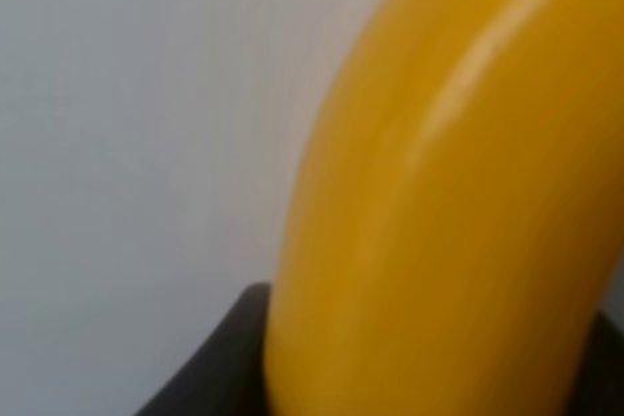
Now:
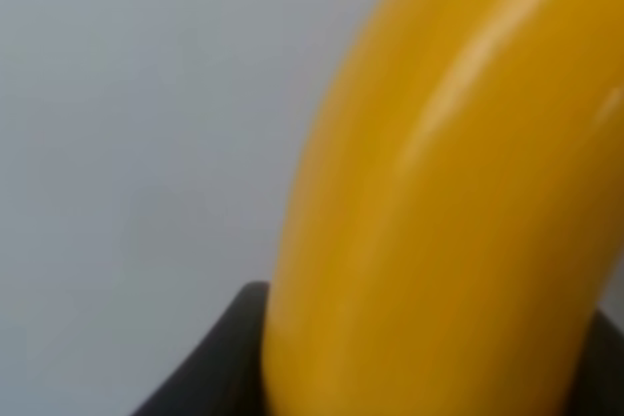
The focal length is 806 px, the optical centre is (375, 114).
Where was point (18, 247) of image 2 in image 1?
out of view
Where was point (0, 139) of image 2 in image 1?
out of view
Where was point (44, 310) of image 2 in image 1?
out of view
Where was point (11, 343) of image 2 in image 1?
out of view
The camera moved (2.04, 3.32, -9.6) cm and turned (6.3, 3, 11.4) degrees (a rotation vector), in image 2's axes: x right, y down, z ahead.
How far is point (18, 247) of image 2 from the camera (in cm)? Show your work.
Same point in image 1: out of view, so can't triangulate
Depth ~ 20.2 cm
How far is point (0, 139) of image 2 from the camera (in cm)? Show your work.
Same point in image 1: out of view, so can't triangulate
Depth ~ 19.6 cm
